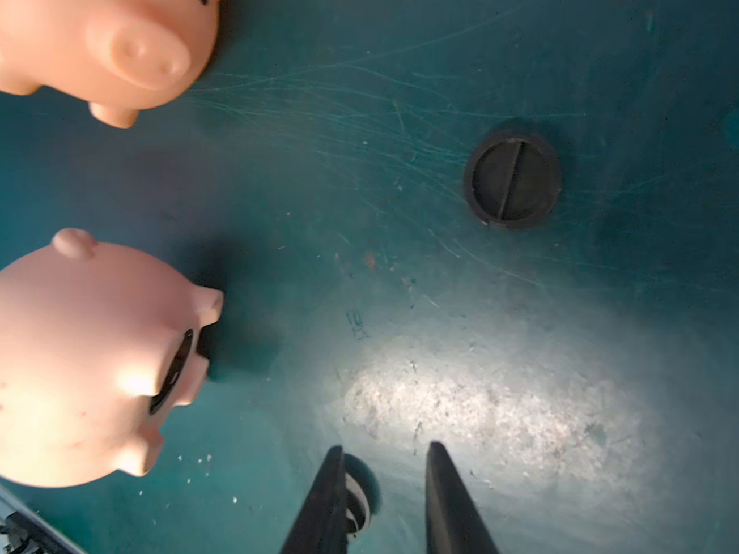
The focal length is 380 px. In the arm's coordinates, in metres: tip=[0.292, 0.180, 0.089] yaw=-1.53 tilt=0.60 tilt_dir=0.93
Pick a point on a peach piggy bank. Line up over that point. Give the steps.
Peach piggy bank: at (76, 359)
Going straight down, the gripper lands at: (467, 361)
Gap right in the picture ~ -0.152 m
Gap up in the picture ~ -0.002 m
Picture right, in the arm's axes = (cos(yaw), sin(yaw)) = (cos(-1.53), sin(-1.53)) = (0.041, -0.999)
Picture up, in the arm's axes = (-sin(yaw), cos(yaw)) = (0.999, 0.041)
Move = gap right * picture right + gap up * picture up = -0.152 * (0.041, -0.999) + (-0.002) * (0.999, 0.041) = (-0.008, 0.152) m
Goal = tip + move = (0.292, 0.180) + (-0.008, 0.152) = (0.284, 0.332) m
Length of the move = sqrt((-0.008)**2 + 0.152**2) = 0.152 m
Lined up before moving (within 0.02 m)? 0.152 >= 0.02, so no
